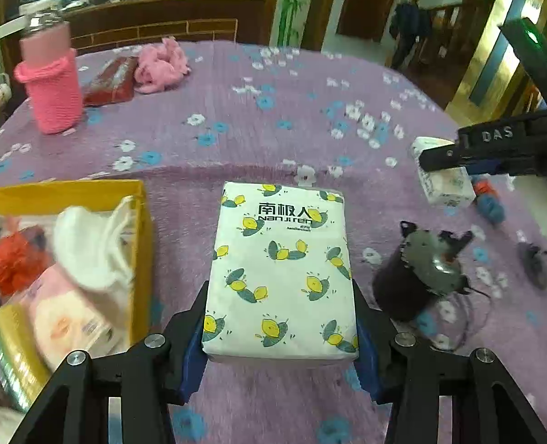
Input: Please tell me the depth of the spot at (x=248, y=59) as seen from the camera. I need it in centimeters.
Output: About 49.6 centimeters
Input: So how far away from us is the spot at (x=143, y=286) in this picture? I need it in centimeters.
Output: About 16.9 centimeters
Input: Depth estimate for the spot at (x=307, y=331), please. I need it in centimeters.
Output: About 8.9 centimeters
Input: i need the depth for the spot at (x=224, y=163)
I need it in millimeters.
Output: About 282 millimeters
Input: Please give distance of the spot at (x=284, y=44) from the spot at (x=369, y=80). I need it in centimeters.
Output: About 85.0 centimeters
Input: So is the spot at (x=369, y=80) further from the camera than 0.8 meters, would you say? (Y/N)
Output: N
